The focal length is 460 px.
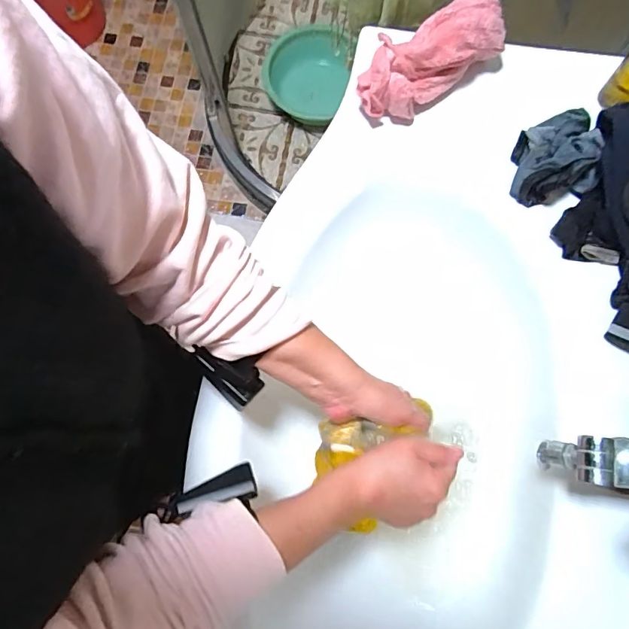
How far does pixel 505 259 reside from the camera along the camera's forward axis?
573mm

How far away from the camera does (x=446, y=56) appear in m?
0.532

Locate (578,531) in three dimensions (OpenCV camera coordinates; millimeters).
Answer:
(308, 254, 543)

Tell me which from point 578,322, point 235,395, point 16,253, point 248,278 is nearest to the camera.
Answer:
point 16,253

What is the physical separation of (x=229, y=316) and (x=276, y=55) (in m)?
1.591

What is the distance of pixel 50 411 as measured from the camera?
25.5 cm

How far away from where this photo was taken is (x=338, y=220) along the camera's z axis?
58.5 cm

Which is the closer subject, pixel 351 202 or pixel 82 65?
pixel 82 65

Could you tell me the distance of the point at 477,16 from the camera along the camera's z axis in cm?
53.8

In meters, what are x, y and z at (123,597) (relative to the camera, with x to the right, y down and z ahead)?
(-0.126, 0.188, 0.308)

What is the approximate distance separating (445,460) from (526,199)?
0.332 metres

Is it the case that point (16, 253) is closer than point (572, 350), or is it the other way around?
point (16, 253)

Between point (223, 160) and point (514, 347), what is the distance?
120.3 cm

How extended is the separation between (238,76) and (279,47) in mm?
177

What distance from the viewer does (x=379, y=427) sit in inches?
17.56

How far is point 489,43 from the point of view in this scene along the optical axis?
55.6 cm

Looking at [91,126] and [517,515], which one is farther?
[517,515]

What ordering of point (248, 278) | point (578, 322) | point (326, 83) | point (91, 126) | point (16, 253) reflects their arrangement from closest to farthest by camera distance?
point (16, 253), point (91, 126), point (248, 278), point (578, 322), point (326, 83)

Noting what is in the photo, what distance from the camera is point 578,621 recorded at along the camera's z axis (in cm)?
50.1

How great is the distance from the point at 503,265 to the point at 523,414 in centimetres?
19.2

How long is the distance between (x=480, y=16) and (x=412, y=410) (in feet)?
1.502

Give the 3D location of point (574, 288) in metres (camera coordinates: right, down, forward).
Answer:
(0.306, -0.031, 0.547)

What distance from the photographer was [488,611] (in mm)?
533
